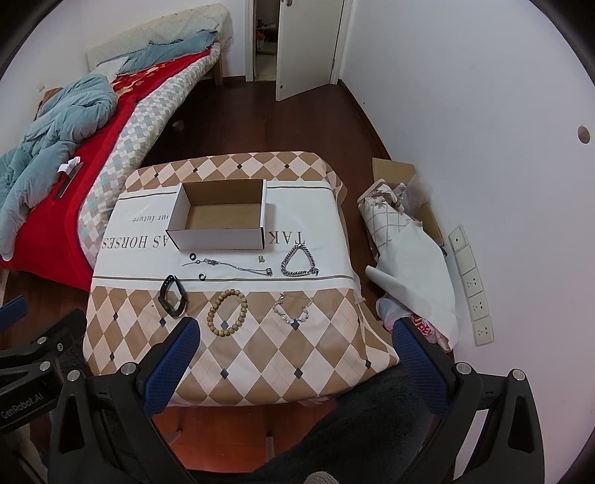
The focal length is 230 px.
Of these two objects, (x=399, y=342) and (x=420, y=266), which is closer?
(x=399, y=342)

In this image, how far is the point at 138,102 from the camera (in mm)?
694

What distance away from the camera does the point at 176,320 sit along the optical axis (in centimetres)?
36.4

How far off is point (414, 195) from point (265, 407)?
1058 mm

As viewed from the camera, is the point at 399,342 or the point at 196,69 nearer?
the point at 399,342

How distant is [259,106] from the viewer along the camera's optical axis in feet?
5.133

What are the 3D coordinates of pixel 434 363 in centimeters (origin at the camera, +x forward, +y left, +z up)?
(6.7, -5.1, -4.1)

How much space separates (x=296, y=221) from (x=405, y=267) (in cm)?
47.4

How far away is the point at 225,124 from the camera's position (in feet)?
4.617

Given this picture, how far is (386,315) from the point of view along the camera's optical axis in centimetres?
78.2

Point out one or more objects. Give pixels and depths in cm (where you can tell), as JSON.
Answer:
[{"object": "wooden bead bracelet", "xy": [228, 313]}, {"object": "silver charm bracelet", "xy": [294, 309]}, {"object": "thin silver chain", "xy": [231, 265]}, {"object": "black band", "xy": [172, 296]}, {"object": "chunky silver bracelet", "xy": [299, 263]}, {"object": "checked cloth table", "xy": [316, 354], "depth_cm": 36.2}]

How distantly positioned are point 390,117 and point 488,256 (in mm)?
1022

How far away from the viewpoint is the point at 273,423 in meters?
0.634

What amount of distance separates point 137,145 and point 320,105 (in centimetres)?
155.7

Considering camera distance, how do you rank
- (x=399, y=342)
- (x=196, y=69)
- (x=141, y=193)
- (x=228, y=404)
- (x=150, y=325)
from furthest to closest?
(x=196, y=69) > (x=141, y=193) > (x=150, y=325) > (x=228, y=404) > (x=399, y=342)

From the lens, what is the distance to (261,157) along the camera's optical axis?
1.891 feet

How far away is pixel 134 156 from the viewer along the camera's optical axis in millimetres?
591

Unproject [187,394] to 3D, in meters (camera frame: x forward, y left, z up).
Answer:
(0.305, 0.186, -0.242)
